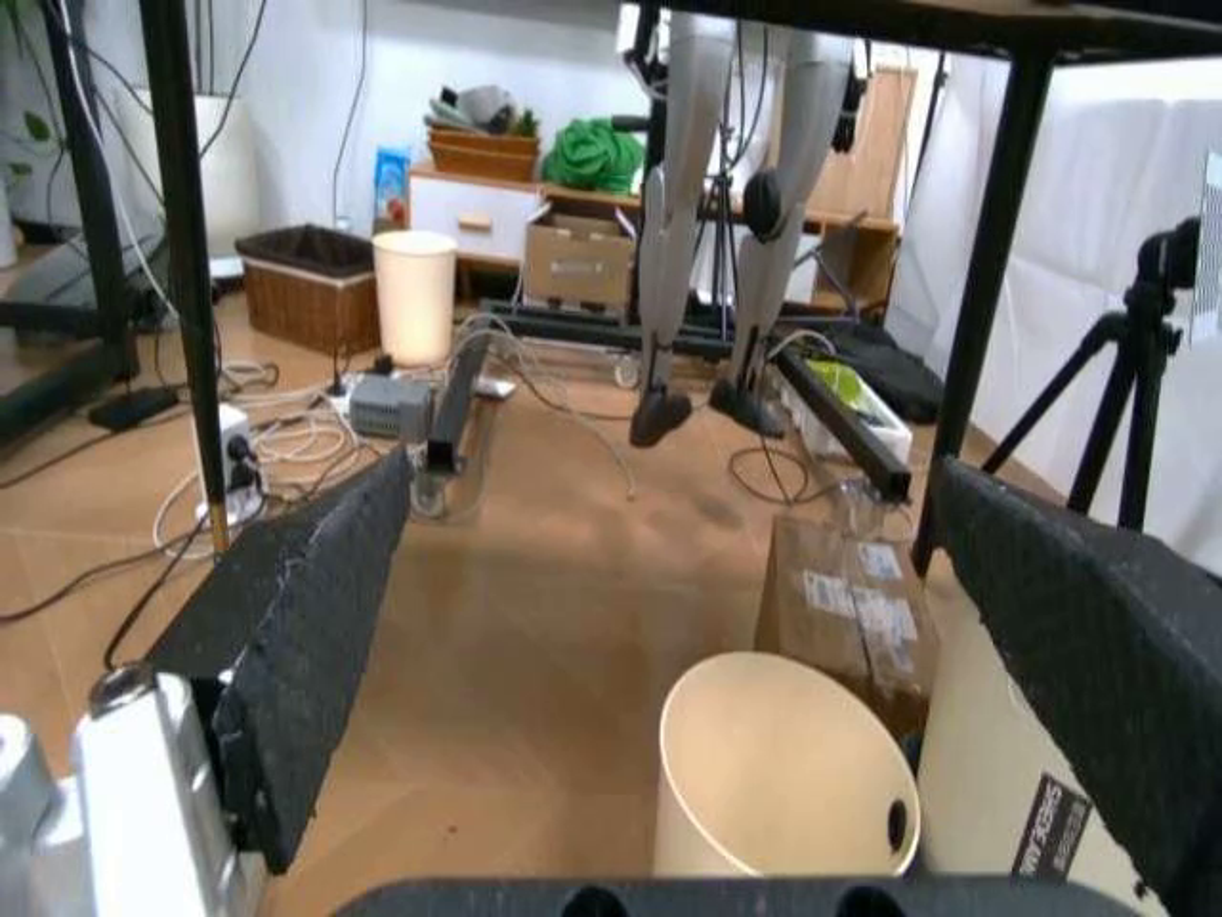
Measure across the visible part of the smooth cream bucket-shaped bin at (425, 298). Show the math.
Real size ~ 21.4 cm
Opposite edges: (379, 298), (453, 298)
Apparent size = 453 - 379 = 74 px
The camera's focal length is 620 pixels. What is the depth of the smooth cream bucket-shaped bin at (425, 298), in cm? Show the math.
Depth = focal length * real size / apparent size = 620 * 21.4 / 74 = 179.3 cm
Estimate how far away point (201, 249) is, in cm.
88.4
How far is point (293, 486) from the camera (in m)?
1.308
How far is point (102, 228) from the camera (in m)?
1.492
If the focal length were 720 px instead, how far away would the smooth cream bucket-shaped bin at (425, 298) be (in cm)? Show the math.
Depth = focal length * real size / apparent size = 720 * 21.4 / 74 = 208.2 cm
